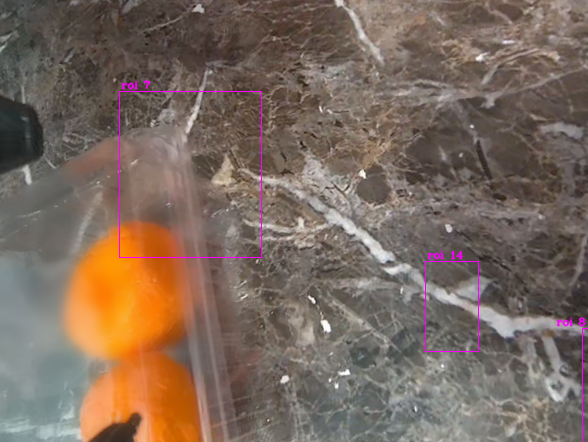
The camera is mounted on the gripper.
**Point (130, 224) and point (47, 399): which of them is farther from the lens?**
point (47, 399)

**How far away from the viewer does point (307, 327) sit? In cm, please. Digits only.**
21.1

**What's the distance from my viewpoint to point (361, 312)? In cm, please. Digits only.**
19.9

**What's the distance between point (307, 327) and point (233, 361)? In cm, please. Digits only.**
4.1

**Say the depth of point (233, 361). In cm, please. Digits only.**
22.9

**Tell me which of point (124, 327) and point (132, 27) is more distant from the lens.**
point (132, 27)

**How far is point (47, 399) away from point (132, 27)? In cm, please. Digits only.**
20.9

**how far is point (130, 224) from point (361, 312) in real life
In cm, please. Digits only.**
11.2

